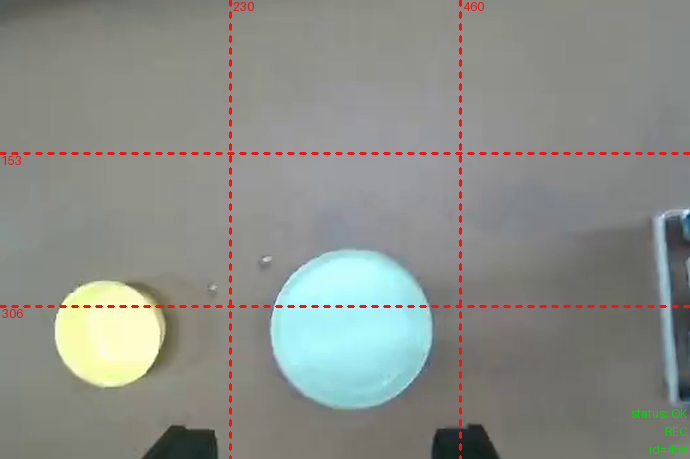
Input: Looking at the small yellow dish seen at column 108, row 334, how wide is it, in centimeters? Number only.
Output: 11.7
